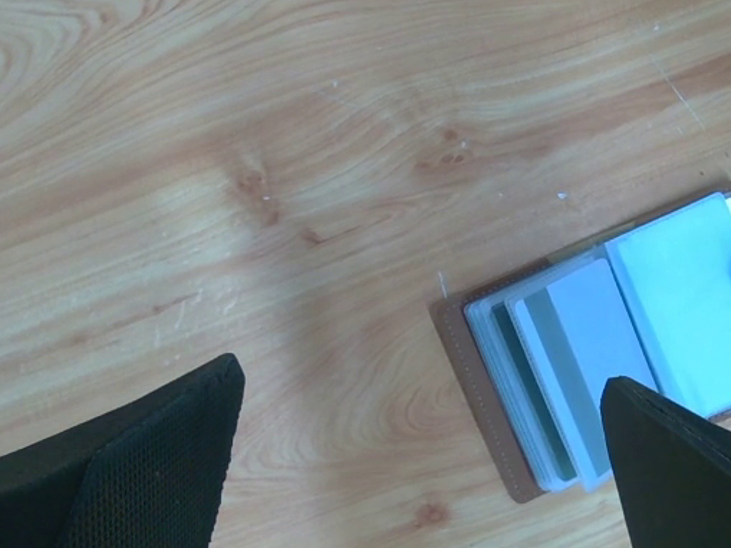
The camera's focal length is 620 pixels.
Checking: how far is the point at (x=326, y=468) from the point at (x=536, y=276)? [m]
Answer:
0.131 m
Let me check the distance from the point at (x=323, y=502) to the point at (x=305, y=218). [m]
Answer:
0.133 m
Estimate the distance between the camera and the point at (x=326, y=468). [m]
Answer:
0.289 m
